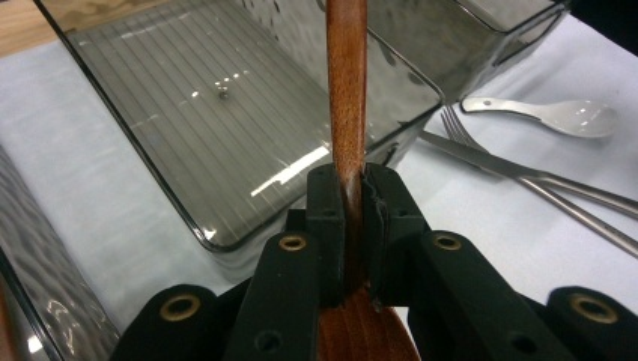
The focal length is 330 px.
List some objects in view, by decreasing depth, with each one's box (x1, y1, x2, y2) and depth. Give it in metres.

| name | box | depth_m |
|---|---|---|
| white spoon | [462, 98, 617, 138] | 0.291 |
| silver fork | [441, 105, 638, 259] | 0.258 |
| silver knife | [420, 131, 638, 259] | 0.258 |

